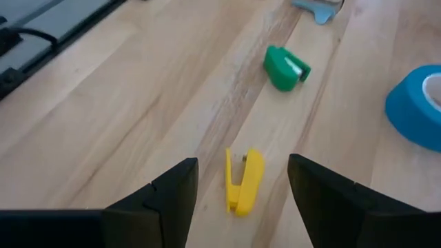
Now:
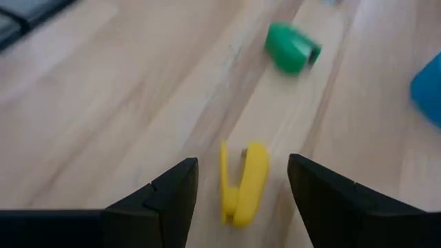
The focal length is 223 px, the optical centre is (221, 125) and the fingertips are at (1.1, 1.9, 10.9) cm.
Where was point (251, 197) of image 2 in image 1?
[250, 193]
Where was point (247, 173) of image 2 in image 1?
[246, 174]
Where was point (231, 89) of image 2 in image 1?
[234, 102]
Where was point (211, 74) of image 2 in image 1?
[217, 89]
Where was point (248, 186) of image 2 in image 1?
[247, 184]
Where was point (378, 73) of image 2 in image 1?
[359, 89]
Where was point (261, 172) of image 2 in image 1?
[258, 173]
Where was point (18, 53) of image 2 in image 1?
[51, 68]
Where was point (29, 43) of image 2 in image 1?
[59, 59]
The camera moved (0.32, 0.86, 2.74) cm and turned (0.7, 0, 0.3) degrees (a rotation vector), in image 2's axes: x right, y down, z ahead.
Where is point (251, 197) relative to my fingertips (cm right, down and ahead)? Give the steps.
Same point in image 1: (250, 193)
Lens distortion: small
Without the rotation = (250, 193) rotated by (-0.7, 0, -0.3) degrees = (250, 196)
Parallax in x = 250 − 251 = -1 px, too small to triangulate
Depth by eye ≈ 10.0 cm
Right of the camera = (x − centre x) × depth / focal length = (251 − 221) × 10.0 / 223 = 1.3 cm
Down from the camera = (y − centre y) × depth / focal length = (197 − 125) × 10.0 / 223 = 3.2 cm
From the fingertips = (right, down, depth) − fingertips = (1.3, 3.2, 10.0) − (1.1, 1.9, 10.9) = (0.2, 1.3, -0.9) cm
If I closed now, would that point be between the fingertips? yes
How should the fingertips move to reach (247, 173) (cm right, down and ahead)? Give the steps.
Same point in image 1: (246, 174)
Lens distortion: small
Without the rotation = (246, 174) rotated by (-0.7, 0, -0.3) degrees = (246, 177)
Parallax in y = 177 − 173 = 4 px, too small to triangulate
Depth by eye ≈ 10.4 cm
Right of the camera = (x − centre x) × depth / focal length = (247 − 221) × 10.4 / 223 = 1.2 cm
Down from the camera = (y − centre y) × depth / focal length = (173 − 125) × 10.4 / 223 = 2.2 cm
From the fingertips = (right, down, depth) − fingertips = (1.2, 2.2, 10.4) − (1.1, 1.9, 10.9) = (0.1, 0.3, -0.5) cm
If I closed now, would that point be between the fingertips? yes
